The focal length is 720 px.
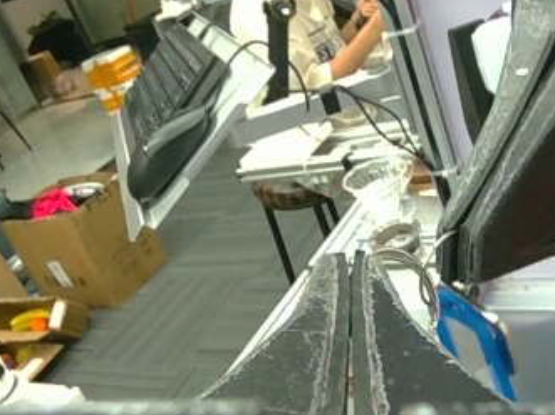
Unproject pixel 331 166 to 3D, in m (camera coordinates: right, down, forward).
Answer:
(0.109, -0.081, 1.408)

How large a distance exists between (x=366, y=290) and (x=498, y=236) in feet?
0.16

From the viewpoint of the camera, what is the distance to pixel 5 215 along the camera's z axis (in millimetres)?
3313

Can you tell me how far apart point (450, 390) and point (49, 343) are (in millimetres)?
2979

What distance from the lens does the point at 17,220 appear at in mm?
3170

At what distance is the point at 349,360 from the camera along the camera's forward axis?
0.09 metres

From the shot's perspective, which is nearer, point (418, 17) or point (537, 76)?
point (537, 76)

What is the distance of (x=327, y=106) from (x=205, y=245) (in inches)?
100.05

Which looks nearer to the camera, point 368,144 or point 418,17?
point 418,17

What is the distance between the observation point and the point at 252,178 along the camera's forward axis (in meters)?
1.58

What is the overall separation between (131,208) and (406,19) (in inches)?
13.56

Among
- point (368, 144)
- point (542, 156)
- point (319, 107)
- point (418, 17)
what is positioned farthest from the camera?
point (368, 144)

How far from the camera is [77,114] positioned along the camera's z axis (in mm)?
5676

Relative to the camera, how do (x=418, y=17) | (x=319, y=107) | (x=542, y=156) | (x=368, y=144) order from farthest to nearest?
1. (x=368, y=144)
2. (x=319, y=107)
3. (x=418, y=17)
4. (x=542, y=156)

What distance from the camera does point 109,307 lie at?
3.13 metres

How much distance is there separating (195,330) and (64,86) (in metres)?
3.55

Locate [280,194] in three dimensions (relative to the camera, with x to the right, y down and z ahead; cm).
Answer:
(1.5, -3.1, 176.7)

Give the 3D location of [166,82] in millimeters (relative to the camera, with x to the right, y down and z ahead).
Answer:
(-120, -139, 819)

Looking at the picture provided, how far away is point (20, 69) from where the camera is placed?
5.71m

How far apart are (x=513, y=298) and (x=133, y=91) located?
550 mm

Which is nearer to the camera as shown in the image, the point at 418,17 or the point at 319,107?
the point at 418,17

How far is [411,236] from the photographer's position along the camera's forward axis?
1053 millimetres

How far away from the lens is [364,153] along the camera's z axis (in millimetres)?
1376
